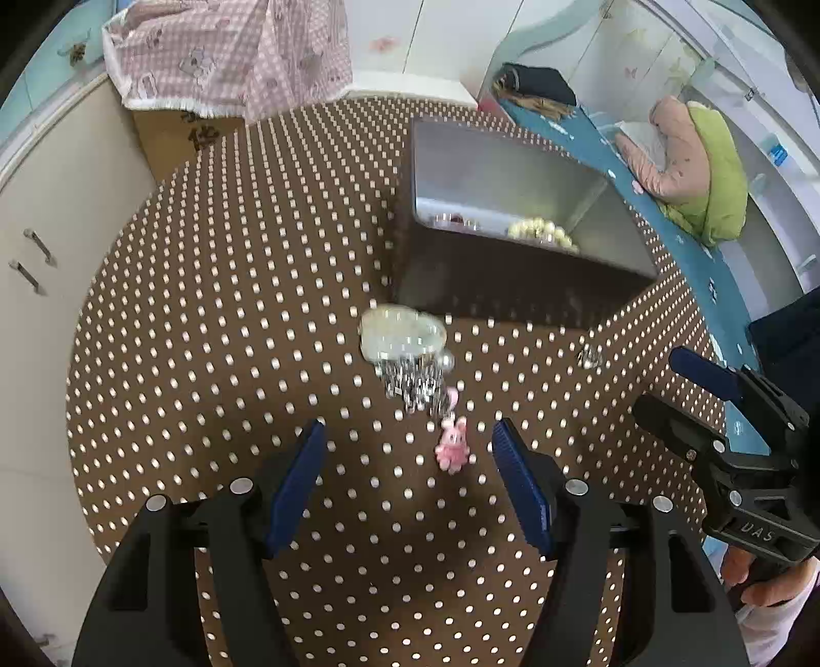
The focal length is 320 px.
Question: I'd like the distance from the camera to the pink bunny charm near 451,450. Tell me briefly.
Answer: Along the camera's viewing axis, the pink bunny charm near 451,450 is 0.143 m out.

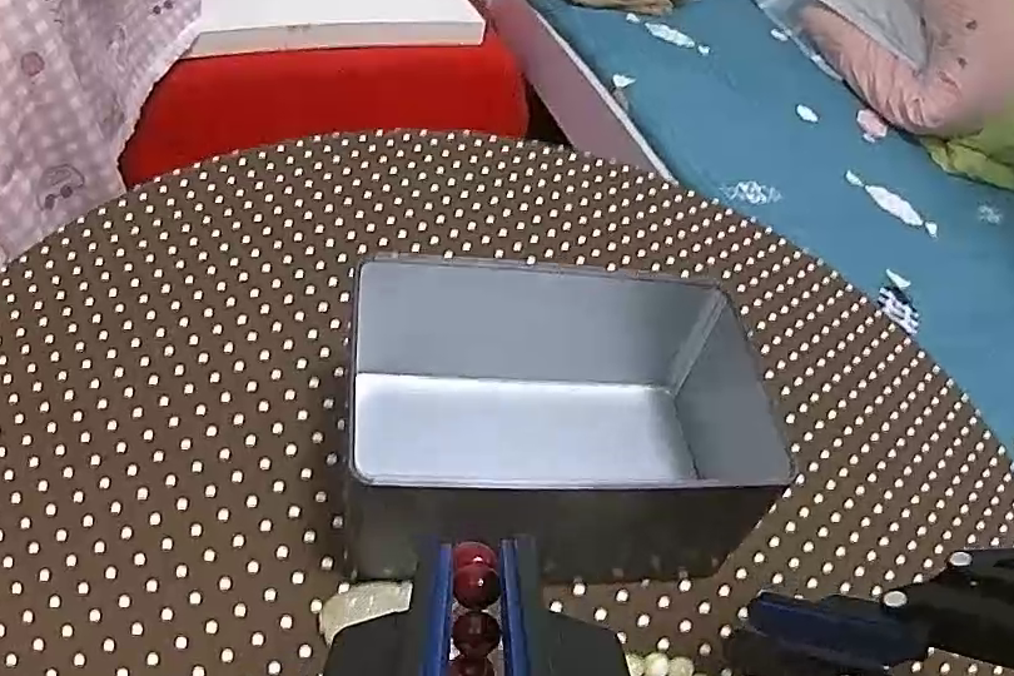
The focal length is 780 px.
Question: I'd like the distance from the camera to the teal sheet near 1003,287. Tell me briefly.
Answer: Along the camera's viewing axis, the teal sheet near 1003,287 is 1.003 m out.

